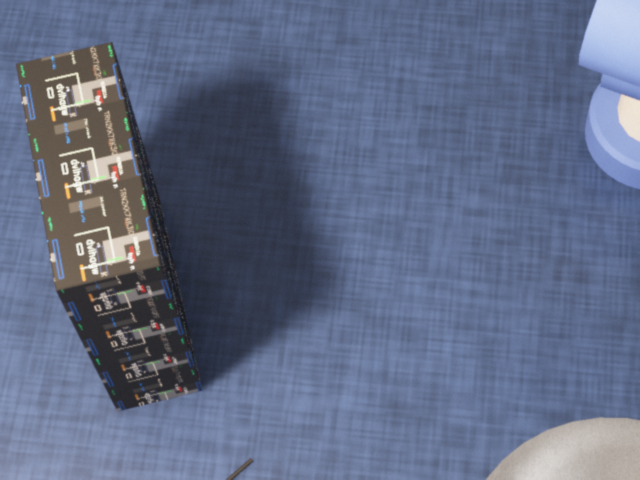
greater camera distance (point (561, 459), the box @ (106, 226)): point (561, 459)
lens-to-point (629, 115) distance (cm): 102.8
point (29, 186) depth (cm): 108.7
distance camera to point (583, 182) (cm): 106.8
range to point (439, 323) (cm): 101.9
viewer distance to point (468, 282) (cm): 103.3
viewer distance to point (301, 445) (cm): 98.1
